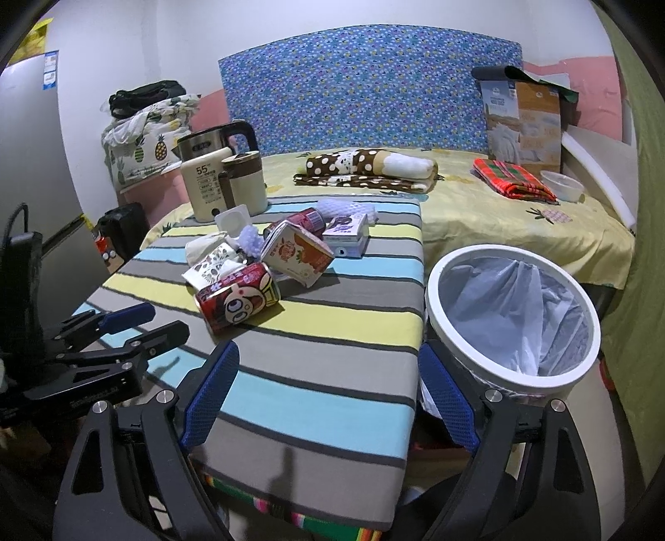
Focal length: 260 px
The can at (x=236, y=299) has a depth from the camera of 0.246 metres.
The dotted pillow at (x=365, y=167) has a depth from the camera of 0.824 metres.
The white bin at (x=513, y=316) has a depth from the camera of 0.322 metres.
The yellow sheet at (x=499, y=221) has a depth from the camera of 0.557 metres.
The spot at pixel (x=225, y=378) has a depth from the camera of 0.097 metres.
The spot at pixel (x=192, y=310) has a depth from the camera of 0.300 metres.
